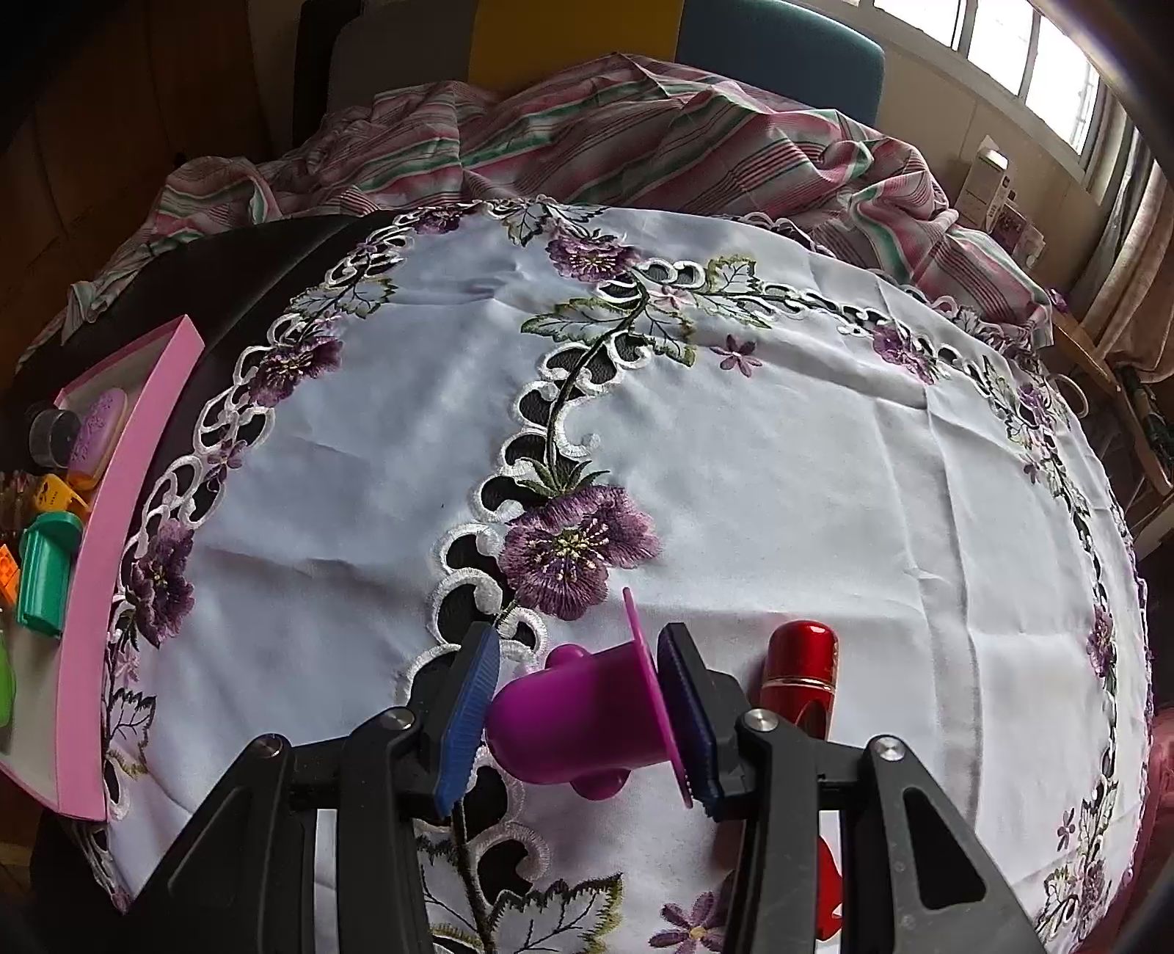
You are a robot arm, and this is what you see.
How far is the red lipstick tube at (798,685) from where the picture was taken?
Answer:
125 millimetres
